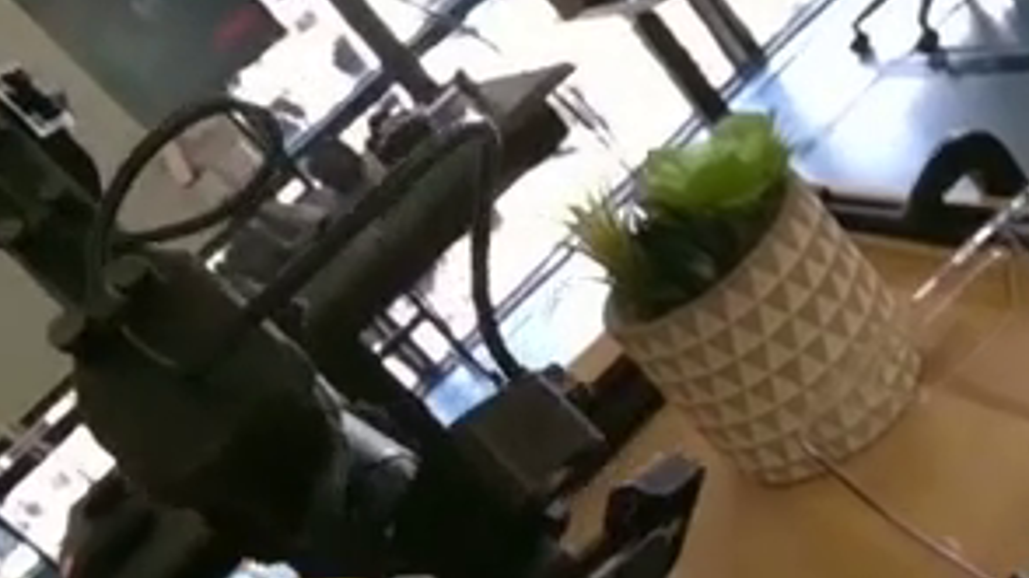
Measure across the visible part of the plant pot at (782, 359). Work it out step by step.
Physical size ≈ 12.3 cm
Edges: (687, 413), (874, 272)
Size in the image = √((874 − 687)² + (413 − 272)²) = 234 px
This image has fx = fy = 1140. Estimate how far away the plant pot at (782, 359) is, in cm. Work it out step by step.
Distance from the camera = focal length × physical size ÷ size in the image = 1140 × 12.3 ÷ 234 = 59.9 cm
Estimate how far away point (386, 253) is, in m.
1.103
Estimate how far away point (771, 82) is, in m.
3.529
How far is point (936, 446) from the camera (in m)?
0.566
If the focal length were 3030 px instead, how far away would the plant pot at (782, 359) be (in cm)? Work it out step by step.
Distance from the camera = focal length × physical size ÷ size in the image = 3030 × 12.3 ÷ 234 = 159.3 cm
